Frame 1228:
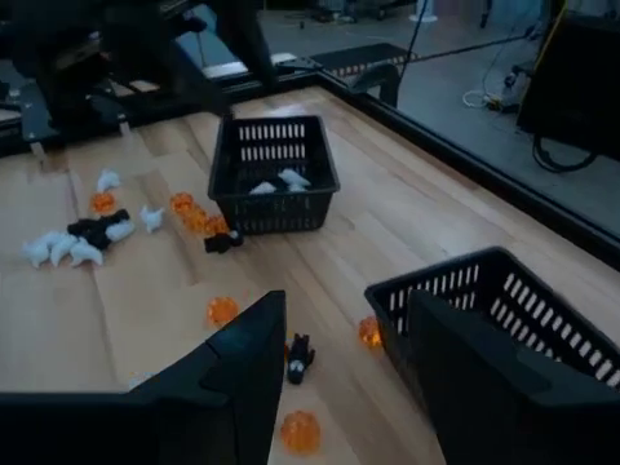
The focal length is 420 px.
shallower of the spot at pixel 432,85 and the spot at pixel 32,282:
The spot at pixel 32,282
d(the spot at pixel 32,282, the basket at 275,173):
9.8 in
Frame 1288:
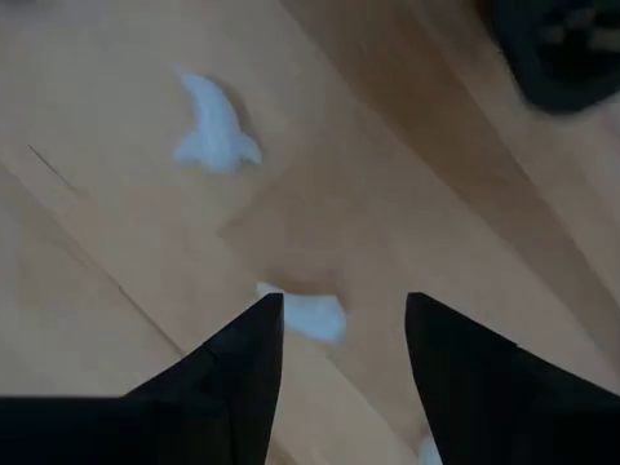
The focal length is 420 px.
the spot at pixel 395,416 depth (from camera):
6.2 in
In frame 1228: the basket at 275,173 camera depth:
18.3 in
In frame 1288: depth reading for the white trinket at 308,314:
5.9 in
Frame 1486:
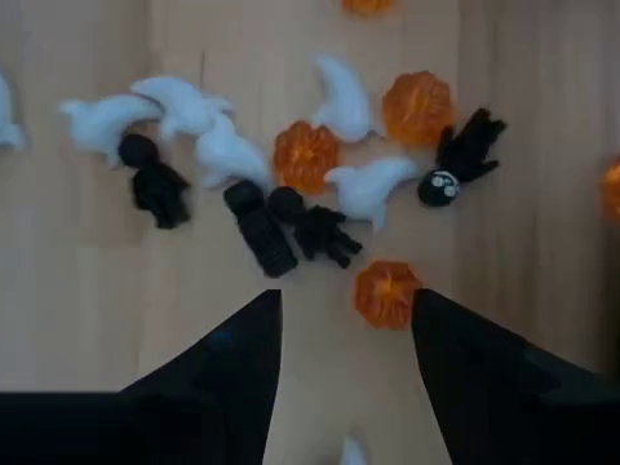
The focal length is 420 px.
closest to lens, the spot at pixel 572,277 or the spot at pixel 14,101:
The spot at pixel 572,277
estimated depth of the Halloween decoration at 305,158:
5.5 in
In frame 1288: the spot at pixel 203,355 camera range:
2.7 in
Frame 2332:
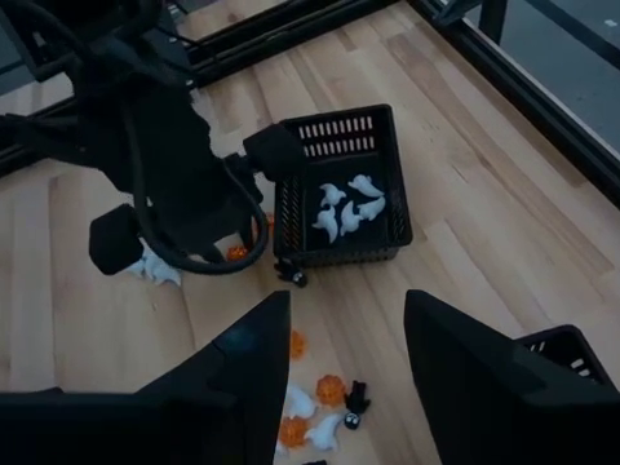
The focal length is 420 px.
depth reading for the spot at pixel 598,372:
10.1 in
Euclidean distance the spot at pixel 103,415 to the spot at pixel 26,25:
10.8 in
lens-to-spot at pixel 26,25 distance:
9.1 in
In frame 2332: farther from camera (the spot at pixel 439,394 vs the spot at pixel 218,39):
The spot at pixel 218,39
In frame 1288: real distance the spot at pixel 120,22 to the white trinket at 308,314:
4.4 in
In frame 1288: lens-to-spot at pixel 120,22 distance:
5.1 in
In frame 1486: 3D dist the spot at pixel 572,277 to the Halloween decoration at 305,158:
3.8 in
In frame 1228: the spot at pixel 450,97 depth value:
110.5 in
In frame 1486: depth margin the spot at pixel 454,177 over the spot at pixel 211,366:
2.7 in
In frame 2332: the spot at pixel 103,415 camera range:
1.4 in
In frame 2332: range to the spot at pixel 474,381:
2.7 in
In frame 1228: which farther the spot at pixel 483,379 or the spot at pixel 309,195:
The spot at pixel 309,195
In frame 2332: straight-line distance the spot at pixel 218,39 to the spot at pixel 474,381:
23.5 in
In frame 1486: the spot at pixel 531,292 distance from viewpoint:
5.4 in
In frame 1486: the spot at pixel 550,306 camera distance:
5.4 in
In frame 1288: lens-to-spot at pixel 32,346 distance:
6.9 in
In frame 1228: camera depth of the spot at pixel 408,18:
165.2 in
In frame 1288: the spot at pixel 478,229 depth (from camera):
5.2 in
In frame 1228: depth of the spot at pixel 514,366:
2.6 in
